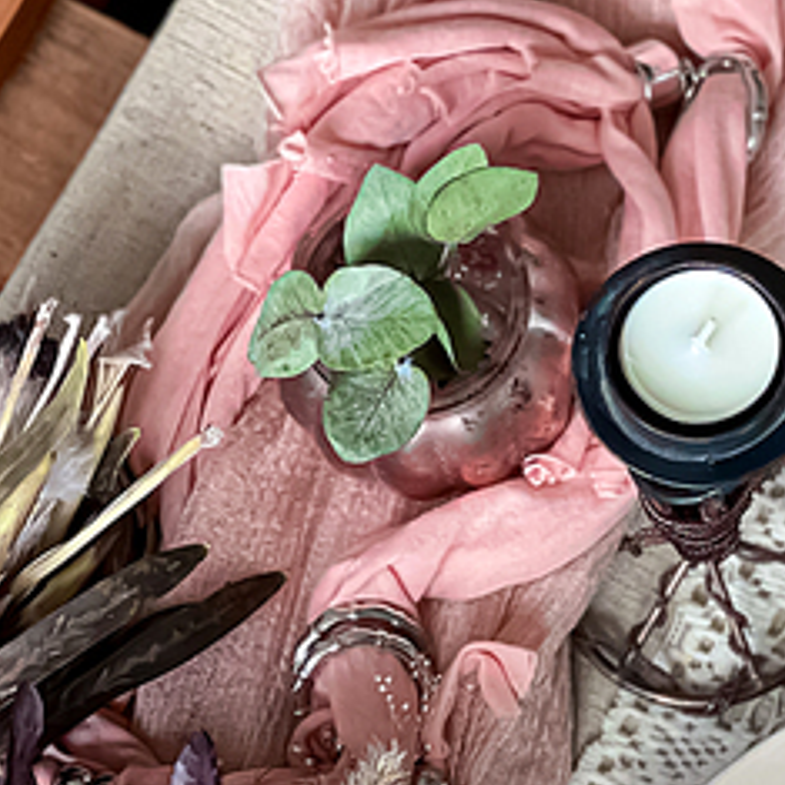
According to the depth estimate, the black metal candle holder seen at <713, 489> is 67.6 cm from the camera.
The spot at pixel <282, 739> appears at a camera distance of 80.1 cm.
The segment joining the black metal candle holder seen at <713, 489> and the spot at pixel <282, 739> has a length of 19.0 cm.
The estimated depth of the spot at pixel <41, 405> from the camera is 75.5 cm.
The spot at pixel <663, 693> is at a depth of 82.0 cm.
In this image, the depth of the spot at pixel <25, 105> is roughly 88.5 cm.
